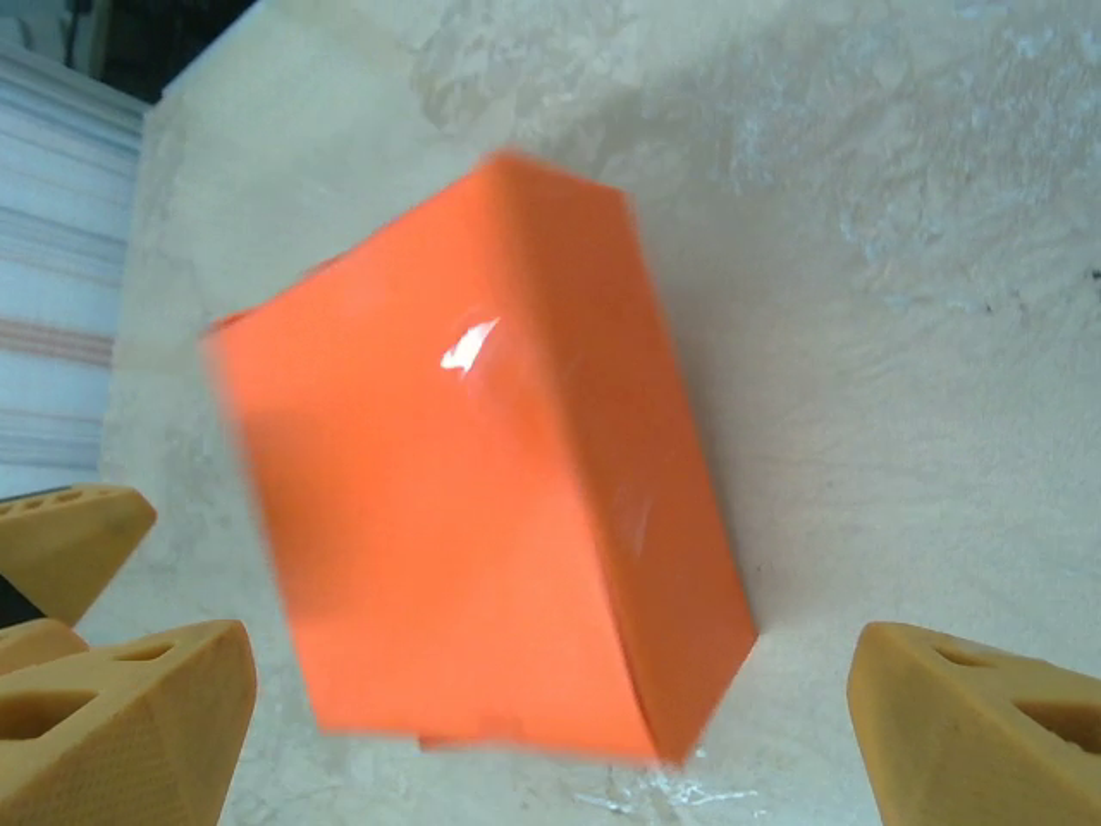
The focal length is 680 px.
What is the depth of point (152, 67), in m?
2.467
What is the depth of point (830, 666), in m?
0.200
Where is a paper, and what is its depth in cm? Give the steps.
Location: (465, 499)
Opposite edges: (401, 217), (557, 749)
Size in pixels = sqrt((557 - 401)^2 + (749 - 217)^2) = 554 px
Real size: about 14.5 cm
Depth = focal length * real size / size in pixels = 680 * 14.5 / 554 = 17.8 cm
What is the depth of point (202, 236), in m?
0.553
